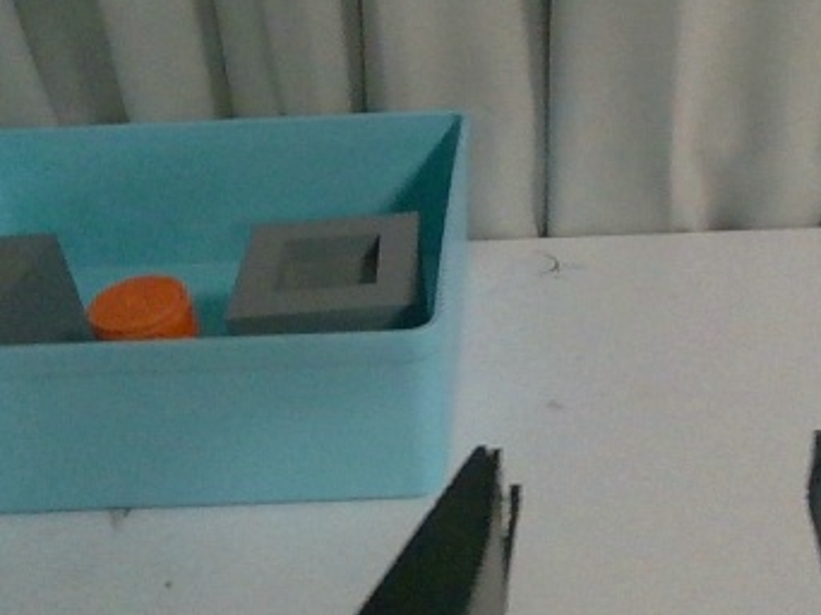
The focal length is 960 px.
The approach-axis offset between the TCP and the square-recess cube at (332, 275) is 33.5 centimeters.
To be in line with the square-recess cube at (332, 275), the fingertips should slide 11.3 centimeters left.
With respect to the fingers, the smooth orange plastic cylinder at (145, 308) is located on the left.
